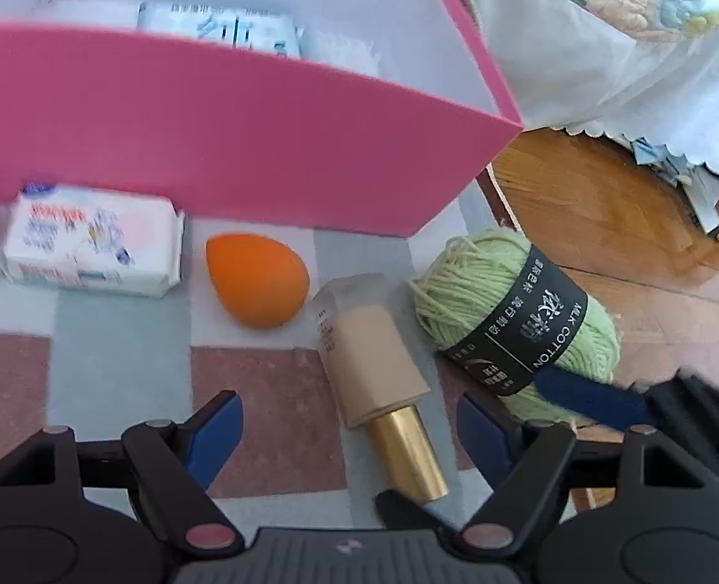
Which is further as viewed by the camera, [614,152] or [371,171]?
[614,152]

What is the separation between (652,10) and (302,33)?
30.6cm

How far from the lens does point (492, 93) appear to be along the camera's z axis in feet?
0.767

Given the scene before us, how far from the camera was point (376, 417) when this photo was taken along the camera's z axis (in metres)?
0.204

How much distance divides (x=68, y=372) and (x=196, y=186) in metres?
0.105

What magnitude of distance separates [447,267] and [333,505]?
12.8 cm

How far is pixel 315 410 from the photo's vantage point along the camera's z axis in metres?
0.215

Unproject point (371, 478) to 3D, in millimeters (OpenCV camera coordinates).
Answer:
(6, 86, 208)

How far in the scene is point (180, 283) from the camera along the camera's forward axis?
215 mm

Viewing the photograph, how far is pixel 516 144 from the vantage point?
45.1cm

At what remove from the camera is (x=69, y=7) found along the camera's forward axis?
262 millimetres

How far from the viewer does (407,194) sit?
0.253 meters

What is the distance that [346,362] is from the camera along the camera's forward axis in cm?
20.7

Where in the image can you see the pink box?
(190, 152)

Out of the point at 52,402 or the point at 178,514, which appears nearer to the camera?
the point at 178,514

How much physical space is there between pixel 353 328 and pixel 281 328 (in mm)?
39

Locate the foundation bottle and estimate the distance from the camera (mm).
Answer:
[373, 361], 207 mm

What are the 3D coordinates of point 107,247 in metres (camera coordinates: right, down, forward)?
(-0.108, -0.019, 0.183)
